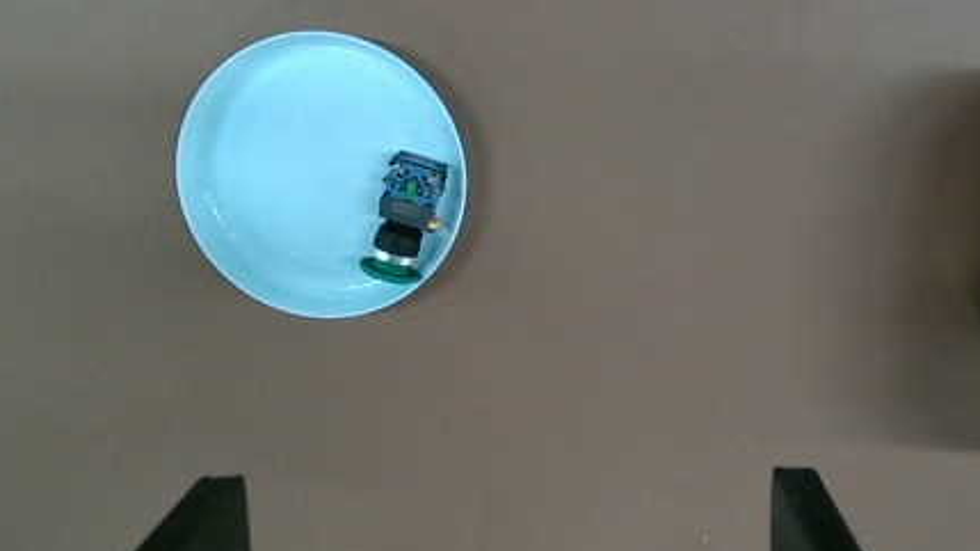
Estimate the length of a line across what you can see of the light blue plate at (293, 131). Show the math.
Actual size ≈ 18.0 cm
Edge pixels: (223, 273), (418, 78)
Size in the image = √((418 − 223)² + (273 − 78)²) = 276 px
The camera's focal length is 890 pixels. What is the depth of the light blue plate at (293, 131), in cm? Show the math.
Distance from the camera = focal length × actual size ÷ size in the image = 890 × 18.0 ÷ 276 = 58.0 cm
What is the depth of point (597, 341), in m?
0.587
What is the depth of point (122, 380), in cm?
60.4
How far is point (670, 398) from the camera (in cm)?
59.3
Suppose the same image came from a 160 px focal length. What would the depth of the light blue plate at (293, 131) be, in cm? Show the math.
Distance from the camera = focal length × actual size ÷ size in the image = 160 × 18.0 ÷ 276 = 10.4 cm
